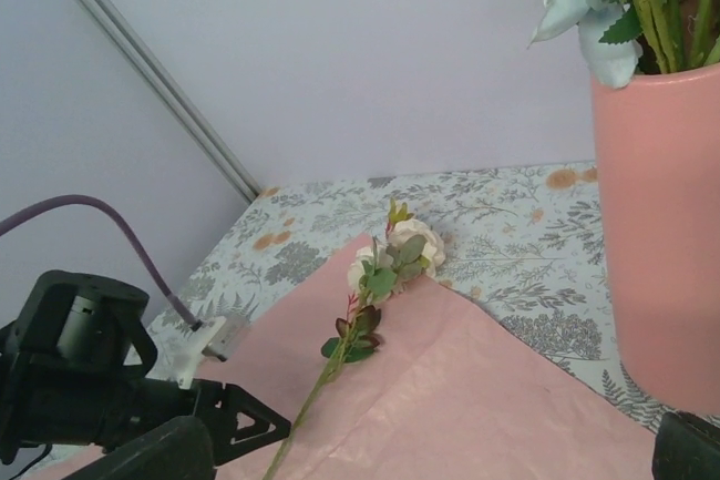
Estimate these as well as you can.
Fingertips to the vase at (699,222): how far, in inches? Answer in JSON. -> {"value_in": 7.9}
